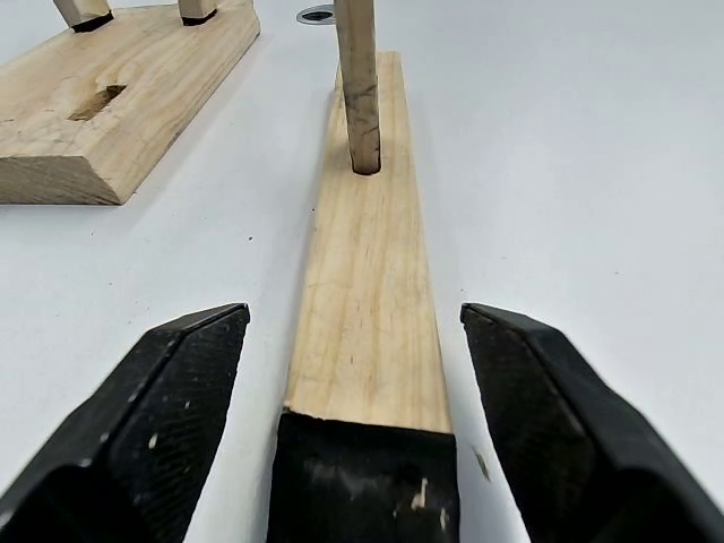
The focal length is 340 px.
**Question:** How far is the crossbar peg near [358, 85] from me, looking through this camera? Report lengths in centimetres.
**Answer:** Somewhere near 10.2 cm.

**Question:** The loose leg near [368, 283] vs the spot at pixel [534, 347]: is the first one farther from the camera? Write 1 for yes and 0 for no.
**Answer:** 1

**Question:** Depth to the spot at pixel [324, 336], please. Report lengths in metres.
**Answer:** Close to 0.091 m.

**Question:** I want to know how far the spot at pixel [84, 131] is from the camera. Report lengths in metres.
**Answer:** I'd estimate 0.151 m.

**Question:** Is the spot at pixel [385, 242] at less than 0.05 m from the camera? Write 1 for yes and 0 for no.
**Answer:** 0

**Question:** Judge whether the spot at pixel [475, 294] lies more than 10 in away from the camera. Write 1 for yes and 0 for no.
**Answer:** 0

